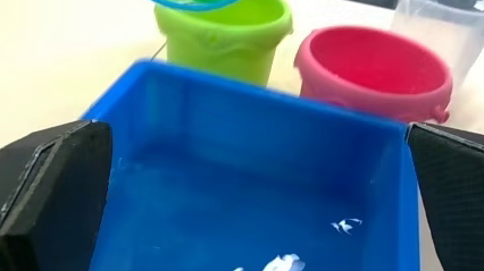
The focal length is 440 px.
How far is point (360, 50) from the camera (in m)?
0.371
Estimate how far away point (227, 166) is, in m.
0.328
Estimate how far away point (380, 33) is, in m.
0.363
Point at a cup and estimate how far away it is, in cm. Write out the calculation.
Pixel: (231, 41)
Edge pixels: (167, 54), (291, 29)
Apparent size = √((291 - 167)² + (54 - 29)²) = 126 px
Real size ≈ 10.0 cm
Distance from the camera = focal length × real size / apparent size = 440 × 10.0 / 126 = 34.9 cm
